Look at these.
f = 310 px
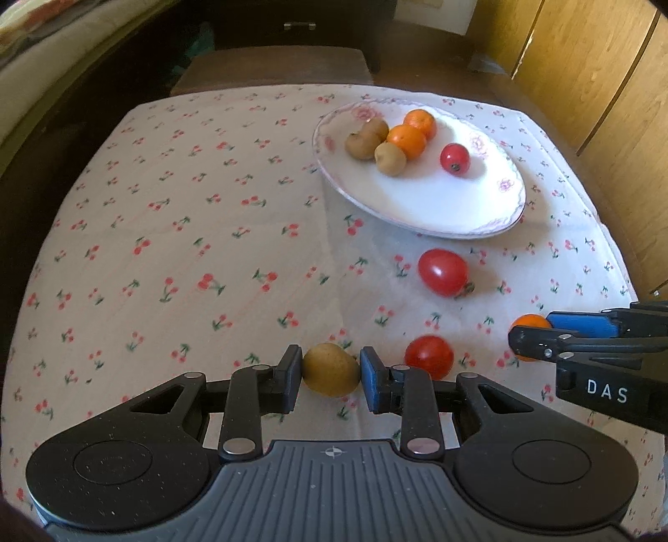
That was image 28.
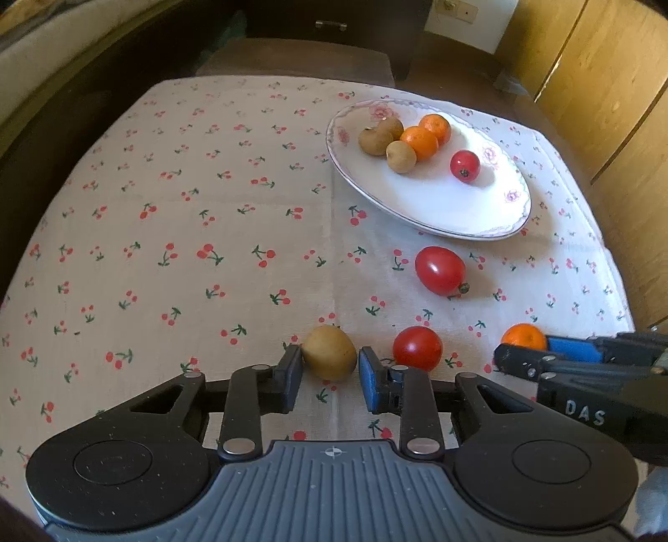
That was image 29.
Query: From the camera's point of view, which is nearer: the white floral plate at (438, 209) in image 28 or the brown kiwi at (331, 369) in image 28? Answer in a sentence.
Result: The brown kiwi is nearer the lens.
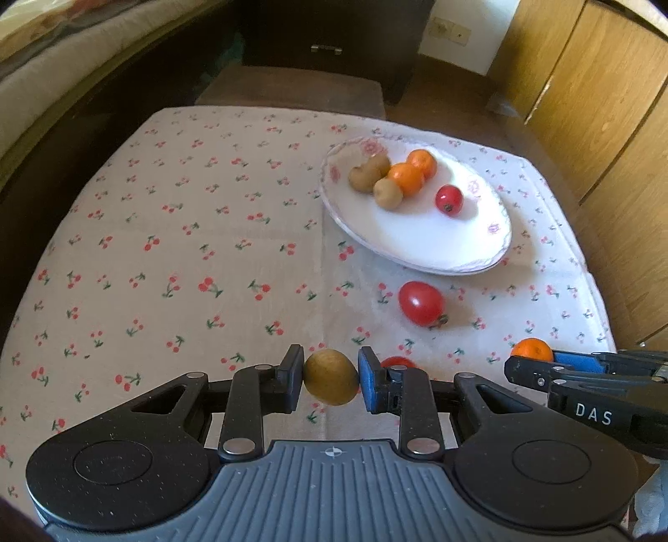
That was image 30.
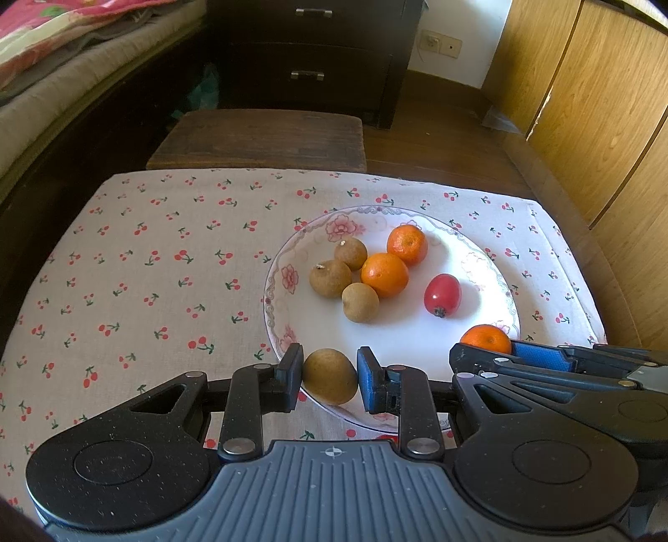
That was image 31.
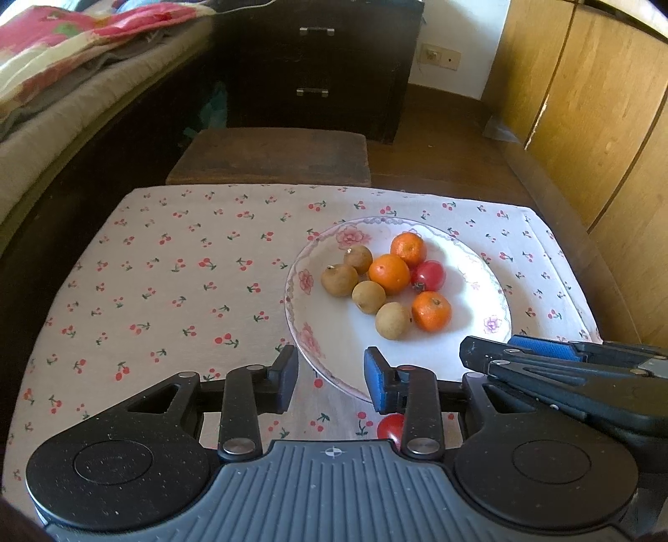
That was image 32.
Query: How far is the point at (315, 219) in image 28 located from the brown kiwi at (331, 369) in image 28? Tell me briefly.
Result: Straight line: 12.5 centimeters.
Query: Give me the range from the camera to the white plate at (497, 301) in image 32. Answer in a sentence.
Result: The camera is 24.4 centimeters from the white plate at (497, 301) in image 32.
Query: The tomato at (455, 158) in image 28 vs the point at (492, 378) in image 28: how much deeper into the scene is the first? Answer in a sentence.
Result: The tomato at (455, 158) in image 28 is 6.4 centimeters farther back.
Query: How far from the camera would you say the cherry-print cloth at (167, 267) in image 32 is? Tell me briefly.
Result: Close to 27.6 centimeters.
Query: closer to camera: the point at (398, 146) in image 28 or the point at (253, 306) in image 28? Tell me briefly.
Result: The point at (253, 306) in image 28, it seems.
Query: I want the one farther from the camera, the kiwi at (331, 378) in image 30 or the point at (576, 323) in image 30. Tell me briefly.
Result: Farther: the point at (576, 323) in image 30
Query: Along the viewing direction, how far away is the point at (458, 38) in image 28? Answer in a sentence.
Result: It's roughly 98.6 centimeters from the lens.
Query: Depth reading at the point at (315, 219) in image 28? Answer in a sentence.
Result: I'd estimate 23.0 centimeters.
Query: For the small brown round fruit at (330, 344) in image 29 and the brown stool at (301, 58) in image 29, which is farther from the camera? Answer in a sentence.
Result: The more distant is the brown stool.
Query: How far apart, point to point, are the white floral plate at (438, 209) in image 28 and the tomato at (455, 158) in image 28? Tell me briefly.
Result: About 5.4 centimeters.
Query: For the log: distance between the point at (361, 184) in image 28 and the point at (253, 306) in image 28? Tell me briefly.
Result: Close to 12.8 centimeters.
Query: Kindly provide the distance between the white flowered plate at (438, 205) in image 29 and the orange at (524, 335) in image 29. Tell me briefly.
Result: Around 12.7 centimeters.
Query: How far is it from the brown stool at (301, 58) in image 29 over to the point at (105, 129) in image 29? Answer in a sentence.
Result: That's roughly 28.9 centimeters.
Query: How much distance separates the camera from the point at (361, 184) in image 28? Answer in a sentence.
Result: It's roughly 24.1 centimeters from the lens.
